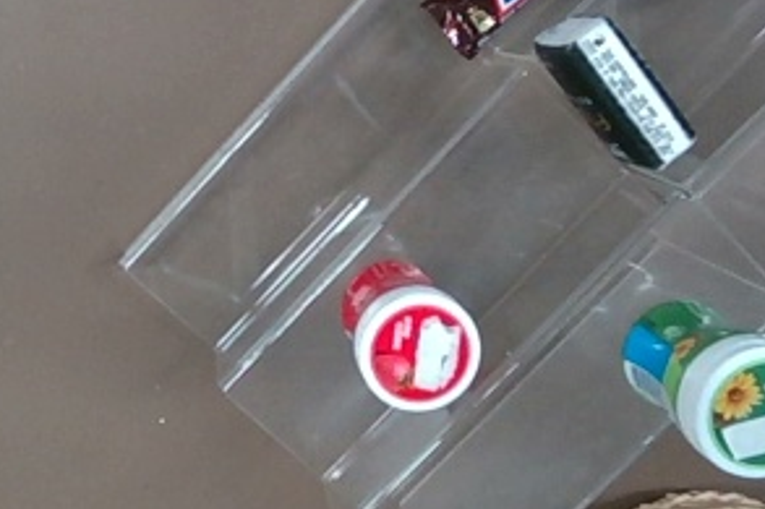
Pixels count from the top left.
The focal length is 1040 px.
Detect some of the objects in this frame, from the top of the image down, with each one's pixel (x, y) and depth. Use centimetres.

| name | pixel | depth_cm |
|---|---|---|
| chocolate bar | [599, 71] | 43.6 |
| red white round container | [413, 343] | 40.1 |

